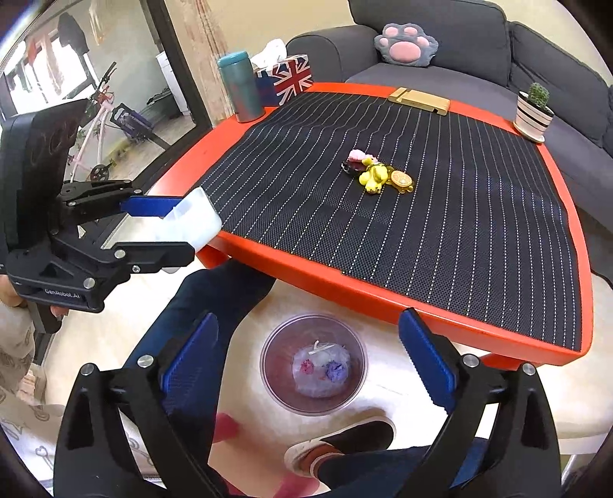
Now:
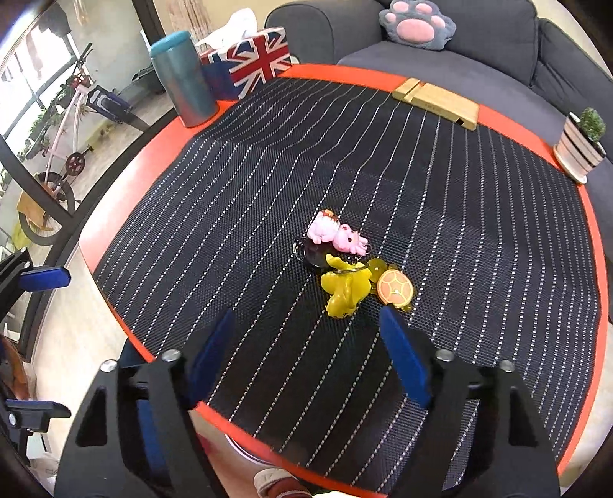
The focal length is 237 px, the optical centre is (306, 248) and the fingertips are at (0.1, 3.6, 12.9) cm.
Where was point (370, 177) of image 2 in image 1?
[379, 137]
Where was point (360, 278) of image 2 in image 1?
[380, 170]
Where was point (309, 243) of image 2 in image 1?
[350, 162]
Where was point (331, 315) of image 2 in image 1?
[368, 190]
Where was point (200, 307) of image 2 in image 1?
[280, 204]
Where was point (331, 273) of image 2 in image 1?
[364, 173]
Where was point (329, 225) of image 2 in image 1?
[360, 153]
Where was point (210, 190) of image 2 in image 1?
[276, 151]
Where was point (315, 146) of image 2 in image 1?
[343, 126]
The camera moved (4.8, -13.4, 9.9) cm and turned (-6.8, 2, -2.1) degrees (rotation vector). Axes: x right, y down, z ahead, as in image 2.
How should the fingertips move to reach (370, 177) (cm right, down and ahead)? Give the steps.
In image 1: (379, 137)
Lens distortion: too large to triangulate
Estimated depth ≈ 19.7 cm
Right of the camera ≈ 5.7 cm
Down from the camera ≈ -6.3 cm
From the fingertips = (right, down, depth) - fingertips = (5.7, -6.3, 19.7) - (0.1, 3.6, 12.9) = (5.6, -9.9, 6.8) cm
Between the fingers? no
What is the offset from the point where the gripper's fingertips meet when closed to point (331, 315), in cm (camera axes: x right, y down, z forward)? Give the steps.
In image 1: (368, 190)
Lens distortion: small
Corrected for the turn = (368, 190) rotated by (6.8, -2, 2.1) degrees = (364, 162)
Disparity in y = 162 - 315 = -153 px
Pixels from centre = 162 - 248 = -86 px
Depth = (focal length · move down - pixels from centre · move ahead) / disparity = (237 · (-13.4) - (-86) · 9.9) / (-153) = (-3175.8 - (-851.4)) / (-153) = -2324.4 / (-153) = 15.2 cm
Right of the camera = (x - centre x) · depth / focal length = (331 - 306) · 15.2 / 237 = 1.6 cm
Down from the camera = (y - centre y) · depth / focal length = (315 - 248) · 15.2 / 237 = 4.3 cm
From the fingertips = (right, down, depth) - fingertips = (1.6, 4.3, 15.2) - (0.1, 3.6, 12.9) = (1.5, 0.7, 2.3) cm
Between the fingers? no
